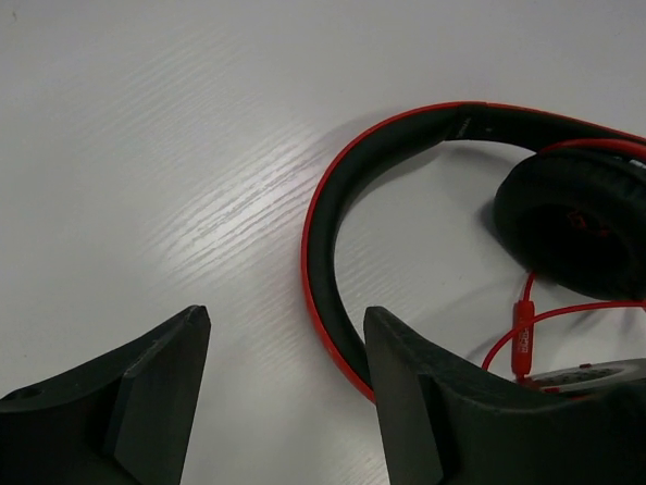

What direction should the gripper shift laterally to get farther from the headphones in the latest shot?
left
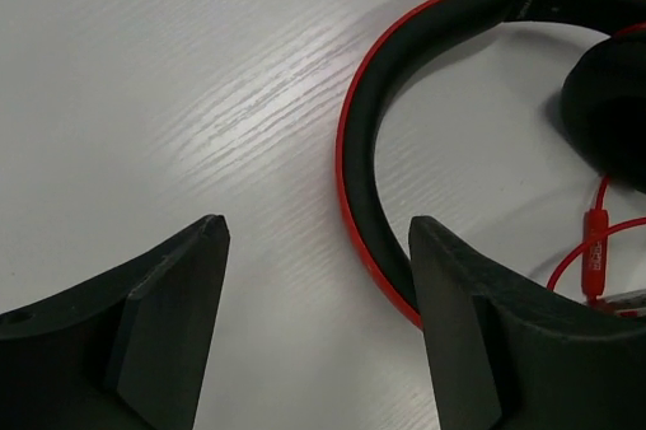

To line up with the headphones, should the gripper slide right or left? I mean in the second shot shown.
right
